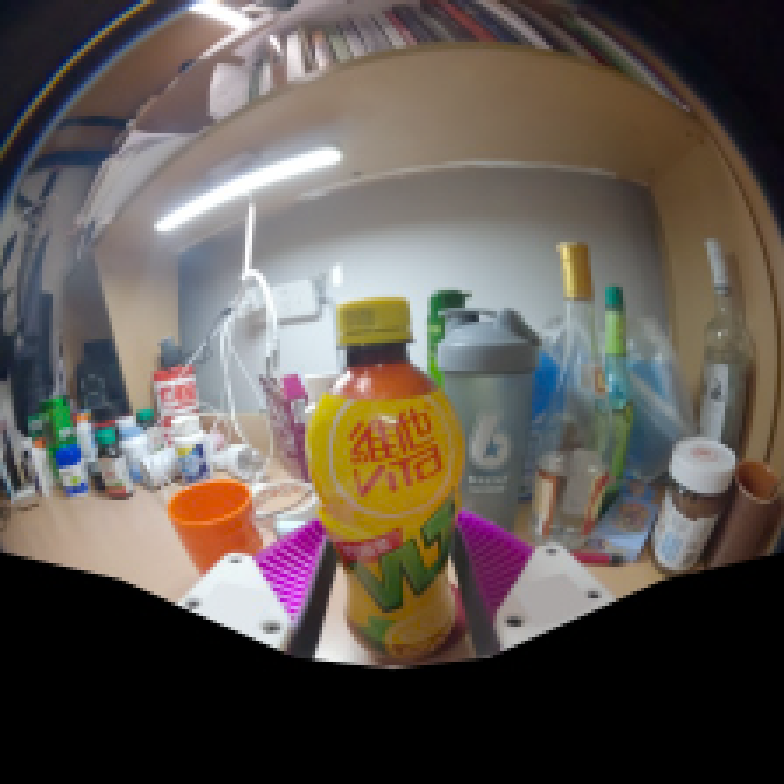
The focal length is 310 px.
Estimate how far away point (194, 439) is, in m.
0.389
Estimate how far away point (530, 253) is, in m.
0.480
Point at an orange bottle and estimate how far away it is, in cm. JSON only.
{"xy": [386, 446], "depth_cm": 9.0}
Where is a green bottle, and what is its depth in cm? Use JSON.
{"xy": [442, 299], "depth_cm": 32.9}
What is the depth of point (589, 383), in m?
0.201
